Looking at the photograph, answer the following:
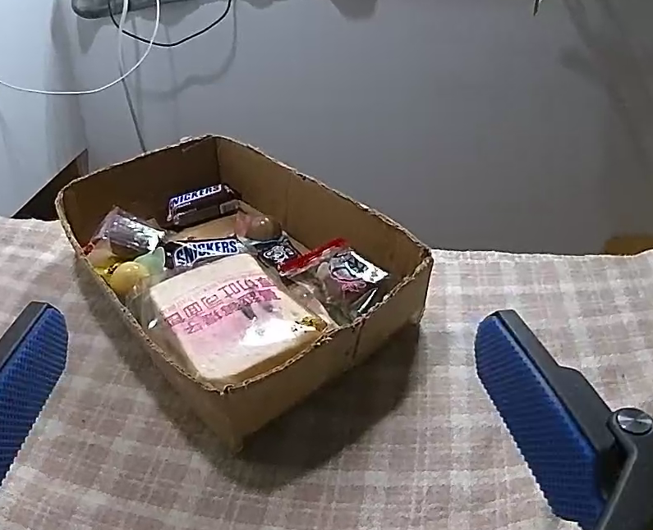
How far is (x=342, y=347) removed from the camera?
271 mm

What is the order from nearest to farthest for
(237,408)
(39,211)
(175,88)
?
(237,408)
(175,88)
(39,211)

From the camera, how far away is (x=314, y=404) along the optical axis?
0.985 ft

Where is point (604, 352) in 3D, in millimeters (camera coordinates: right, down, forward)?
(196, 70, 317)

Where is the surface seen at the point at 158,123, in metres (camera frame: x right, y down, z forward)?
(-0.285, -0.236, 0.799)

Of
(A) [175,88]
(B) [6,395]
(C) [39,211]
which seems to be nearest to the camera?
(B) [6,395]

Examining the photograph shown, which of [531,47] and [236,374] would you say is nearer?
[236,374]

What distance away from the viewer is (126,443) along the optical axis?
271 mm

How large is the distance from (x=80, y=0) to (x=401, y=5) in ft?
1.655

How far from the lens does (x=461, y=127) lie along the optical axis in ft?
2.401

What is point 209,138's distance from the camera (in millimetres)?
446

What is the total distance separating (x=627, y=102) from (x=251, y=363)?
71.1cm

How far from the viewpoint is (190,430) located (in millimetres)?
281

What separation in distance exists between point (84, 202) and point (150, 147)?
47.6 cm

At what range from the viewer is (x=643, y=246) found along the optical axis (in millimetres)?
792

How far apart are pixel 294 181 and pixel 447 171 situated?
0.451 metres

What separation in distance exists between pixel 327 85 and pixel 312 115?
54mm

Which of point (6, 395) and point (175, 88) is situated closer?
point (6, 395)

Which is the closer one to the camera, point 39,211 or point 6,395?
point 6,395

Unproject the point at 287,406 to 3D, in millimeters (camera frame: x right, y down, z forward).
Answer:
(-20, 78, 270)

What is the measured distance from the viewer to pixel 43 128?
0.709m

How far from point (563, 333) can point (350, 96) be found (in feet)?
1.681

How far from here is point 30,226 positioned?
1.403 ft
